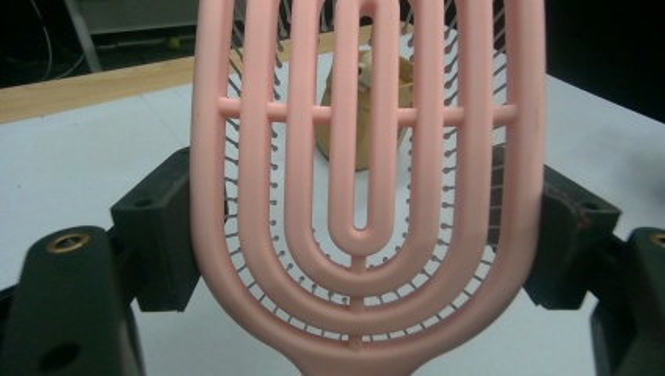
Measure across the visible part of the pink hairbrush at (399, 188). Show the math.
Actual size ≈ 6.8 cm
Endpoints: (192, 188), (540, 188)
Size in pixels = 540 − 192 = 348 px
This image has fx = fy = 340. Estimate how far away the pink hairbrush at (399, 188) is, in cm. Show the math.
Depth = focal length × actual size ÷ size in pixels = 340 × 6.8 ÷ 348 = 6.6 cm
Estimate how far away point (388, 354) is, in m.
0.072
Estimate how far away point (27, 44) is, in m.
1.372
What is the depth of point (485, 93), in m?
0.065
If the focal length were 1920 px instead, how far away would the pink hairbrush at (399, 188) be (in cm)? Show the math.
Depth = focal length × actual size ÷ size in pixels = 1920 × 6.8 ÷ 348 = 37.5 cm
